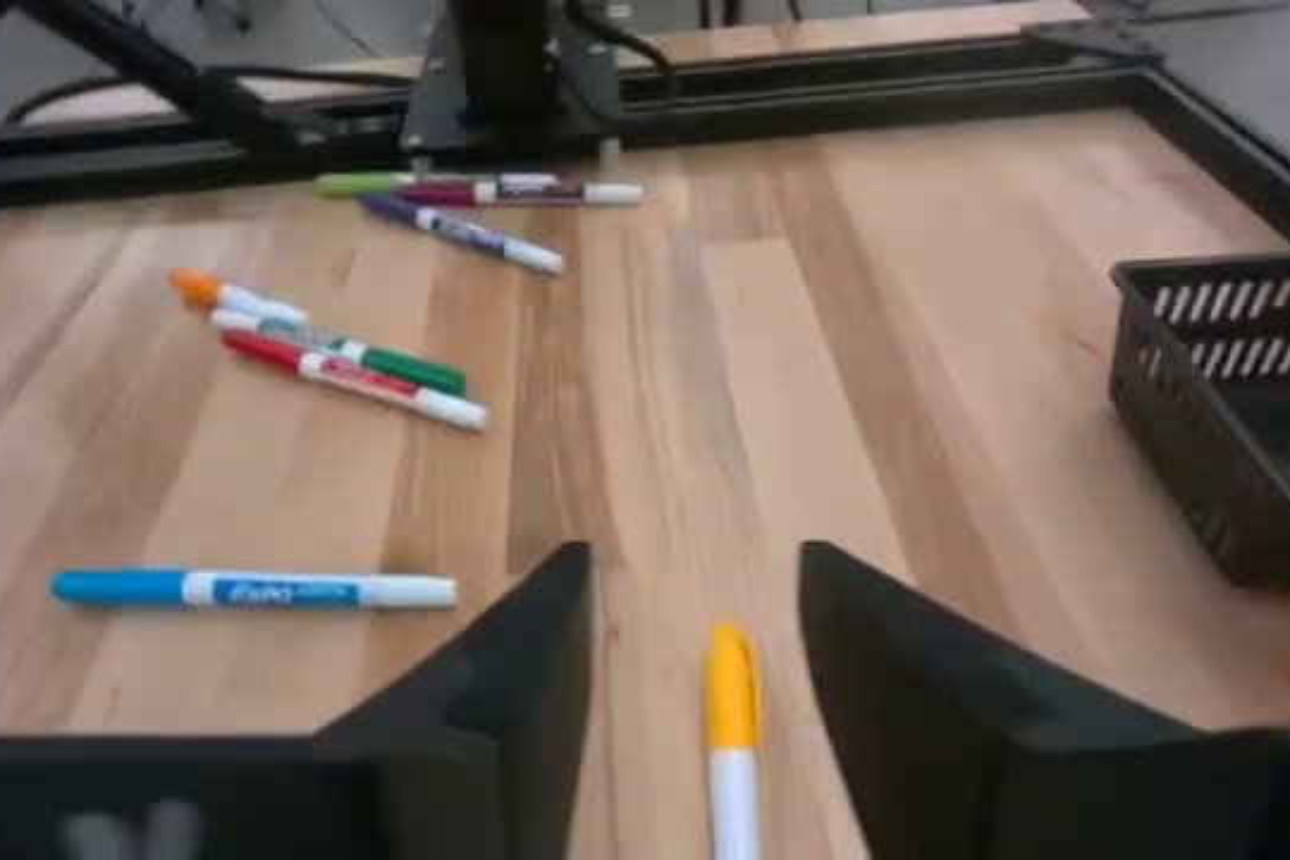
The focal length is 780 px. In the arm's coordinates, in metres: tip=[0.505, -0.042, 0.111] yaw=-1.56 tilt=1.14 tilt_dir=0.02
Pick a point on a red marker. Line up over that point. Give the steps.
Red marker: at (314, 366)
Spot straight below the gripper: (673, 849)
Error right in the image ≈ -0.142 m
Error up in the image ≈ 0.184 m
Image right, in the arm's axes = (cos(yaw), sin(yaw)) = (cos(-1.56), sin(-1.56)) = (0.011, -1.000)
Image up, in the arm's axes = (-sin(yaw), cos(yaw)) = (1.000, 0.011)
Move = error right × image right + error up × image up = -0.142 × (0.011, -1.000) + 0.184 × (1.000, 0.011) = (0.182, 0.144) m
Target = tip + move = (0.505, -0.042) + (0.182, 0.144) = (0.687, 0.102) m
Distance to move = √(0.182² + 0.144²) = 0.232 m
Lined up already (within 0.02 m)? 0.232 ≥ 0.02, so no
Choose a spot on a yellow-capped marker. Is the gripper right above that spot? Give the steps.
Yellow-capped marker: at (732, 667)
Spot straight below the gripper: (673, 849)
Error right in the image ≈ 0.020 m
Error up in the image ≈ 0.048 m
Image right, in the arm's axes = (cos(yaw), sin(yaw)) = (cos(-1.56), sin(-1.56)) = (0.011, -1.000)
Image up, in the arm's axes = (-sin(yaw), cos(yaw)) = (1.000, 0.011)
Move = error right × image right + error up × image up = 0.020 × (0.011, -1.000) + 0.048 × (1.000, 0.011) = (0.048, -0.019) m
Target = tip + move = (0.505, -0.042) + (0.048, -0.019) = (0.553, -0.061) m
Distance to move = √(0.048² + (-0.019)²) = 0.052 m
Lined up (within 0.02 m)? 0.052 ≥ 0.02, so no
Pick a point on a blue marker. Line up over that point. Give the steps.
Blue marker: at (137, 586)
Spot straight below the gripper: (673, 849)
Error right in the image ≈ -0.172 m
Error up in the image ≈ 0.078 m
Image right, in the arm's axes = (cos(yaw), sin(yaw)) = (cos(-1.56), sin(-1.56)) = (0.011, -1.000)
Image up, in the arm's axes = (-sin(yaw), cos(yaw)) = (1.000, 0.011)
Move = error right × image right + error up × image up = -0.172 × (0.011, -1.000) + 0.078 × (1.000, 0.011) = (0.076, 0.173) m
Target = tip + move = (0.505, -0.042) + (0.076, 0.173) = (0.581, 0.131) m
Distance to move = √(0.076² + 0.173²) = 0.189 m
Lined up already (within 0.02 m)? 0.189 ≥ 0.02, so no
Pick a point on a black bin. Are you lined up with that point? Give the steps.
Black bin: at (1248, 359)
Spot straight below the gripper: (673, 849)
Error right in the image ≈ 0.217 m
Error up in the image ≈ 0.154 m
Image right, in the arm's axes = (cos(yaw), sin(yaw)) = (cos(-1.56), sin(-1.56)) = (0.011, -1.000)
Image up, in the arm's axes = (-sin(yaw), cos(yaw)) = (1.000, 0.011)
Move = error right × image right + error up × image up = 0.217 × (0.011, -1.000) + 0.154 × (1.000, 0.011) = (0.156, -0.215) m
Target = tip + move = (0.505, -0.042) + (0.156, -0.215) = (0.661, -0.257) m
Distance to move = √(0.156² + (-0.215)²) = 0.266 m
Lined up (within 0.02 m)? 0.266 ≥ 0.02, so no
